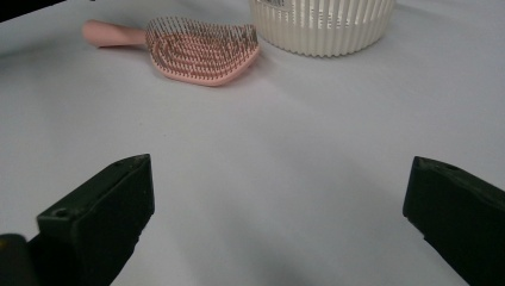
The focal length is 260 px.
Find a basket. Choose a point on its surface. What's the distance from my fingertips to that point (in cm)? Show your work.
Where the fingertips would meet: at (272, 158), depth ≈ 11.2 cm
Basket: at (323, 28), depth ≈ 22.5 cm
Ahead = object depth - fingertip depth = 22.5 - 11.2 = 11.3 cm
Right of the fingertips ≈ 5.3 cm
Down from the fingertips ≈ -10.7 cm
Total distance = √(ahead² + right² + down²) = √(11.3² + 5.3² + (-10.7)²) = 16.4 cm
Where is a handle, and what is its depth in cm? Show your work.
Pixel: (104, 33)
Edges: (113, 24), (113, 45)
Apparent size = 45 - 24 = 21 px
Physical size ≈ 2.4 cm
Distance = focal length × physical size / apparent size = 260 × 2.4 / 21 = 29.7 cm
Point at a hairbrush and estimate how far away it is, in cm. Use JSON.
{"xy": [203, 51], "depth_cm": 25.9}
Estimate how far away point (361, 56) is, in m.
0.247
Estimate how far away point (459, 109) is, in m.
0.193
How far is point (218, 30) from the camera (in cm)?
29.0
